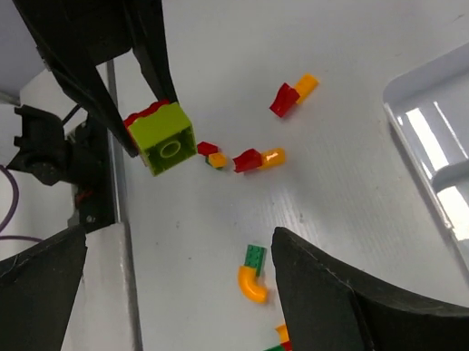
The true width of the lime green lego at 163,137 is thirty-one millimetres.
The camera sees the lime green lego at 163,137 at a depth of one hundred ninety-two millimetres.
